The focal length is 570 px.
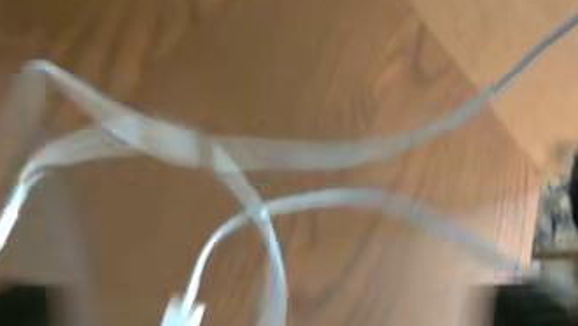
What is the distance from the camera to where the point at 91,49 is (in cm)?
35.8

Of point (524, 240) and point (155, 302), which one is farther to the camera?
point (524, 240)

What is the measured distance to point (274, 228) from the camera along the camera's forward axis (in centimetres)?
42.0

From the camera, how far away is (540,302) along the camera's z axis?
89 millimetres

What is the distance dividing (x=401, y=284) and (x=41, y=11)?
0.35m

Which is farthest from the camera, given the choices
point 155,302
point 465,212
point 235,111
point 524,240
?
point 524,240

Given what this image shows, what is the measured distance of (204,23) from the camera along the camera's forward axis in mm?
431

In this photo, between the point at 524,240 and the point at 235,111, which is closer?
the point at 235,111

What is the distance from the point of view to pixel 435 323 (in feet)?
1.69

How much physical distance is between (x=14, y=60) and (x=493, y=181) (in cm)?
53.0

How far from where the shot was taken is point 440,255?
551mm

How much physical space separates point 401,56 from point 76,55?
37.1 centimetres

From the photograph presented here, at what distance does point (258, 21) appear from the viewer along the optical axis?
1.556 ft

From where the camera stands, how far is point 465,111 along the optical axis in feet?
2.21

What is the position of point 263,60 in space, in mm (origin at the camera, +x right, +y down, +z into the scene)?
(-21, -85, 464)

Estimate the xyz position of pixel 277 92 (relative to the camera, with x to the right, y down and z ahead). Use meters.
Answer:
(-0.010, -0.059, 0.464)

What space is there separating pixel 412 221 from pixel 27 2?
1.220ft

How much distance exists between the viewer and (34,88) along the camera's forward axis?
32.5 centimetres

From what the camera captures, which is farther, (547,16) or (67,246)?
(547,16)

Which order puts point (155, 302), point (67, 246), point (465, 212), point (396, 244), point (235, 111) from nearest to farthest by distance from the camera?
1. point (67, 246)
2. point (155, 302)
3. point (235, 111)
4. point (396, 244)
5. point (465, 212)

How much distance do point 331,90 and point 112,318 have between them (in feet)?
0.92

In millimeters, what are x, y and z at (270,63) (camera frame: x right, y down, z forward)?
(-16, -83, 470)

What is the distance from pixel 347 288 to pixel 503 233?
27.1 centimetres
